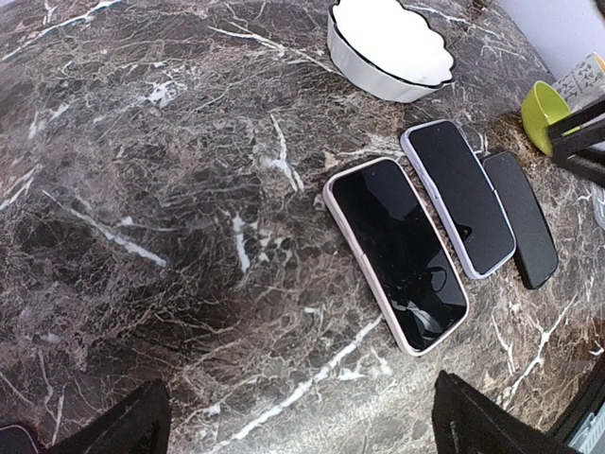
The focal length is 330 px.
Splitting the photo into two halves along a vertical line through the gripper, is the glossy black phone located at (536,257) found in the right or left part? right
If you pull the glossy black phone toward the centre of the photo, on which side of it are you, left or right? left
